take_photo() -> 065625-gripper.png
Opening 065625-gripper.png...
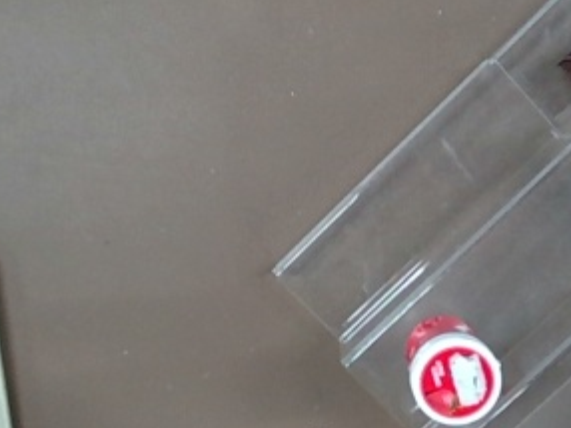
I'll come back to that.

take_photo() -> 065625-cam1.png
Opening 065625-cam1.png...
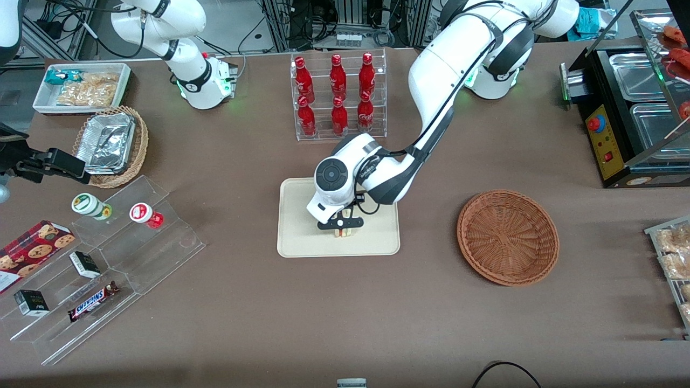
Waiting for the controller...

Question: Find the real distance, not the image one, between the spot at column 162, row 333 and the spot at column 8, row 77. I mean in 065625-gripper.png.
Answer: Roughly 0.222 metres in a straight line.

